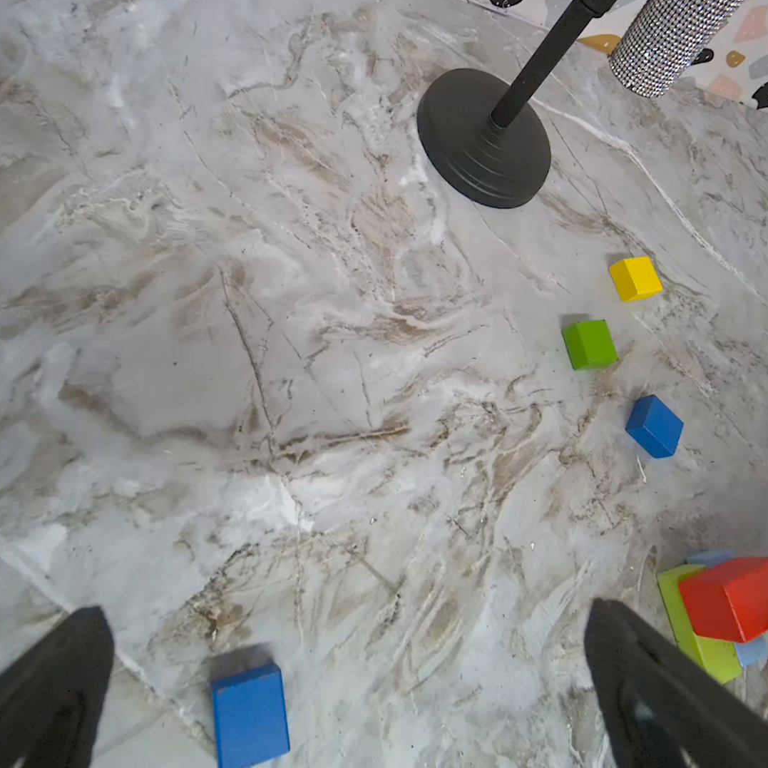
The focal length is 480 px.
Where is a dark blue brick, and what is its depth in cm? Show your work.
Pixel: (251, 713)
Opposite edges: (214, 720), (287, 712)
Size in the image = √((287 − 214)² + (720 − 712)²) = 73 px
True size ≈ 3.0 cm
Distance = focal length × true size ÷ size in the image = 480 × 3.0 ÷ 73 = 19.7 cm
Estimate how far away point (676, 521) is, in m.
0.34
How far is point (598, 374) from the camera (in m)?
0.35
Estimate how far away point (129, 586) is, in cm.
21.6
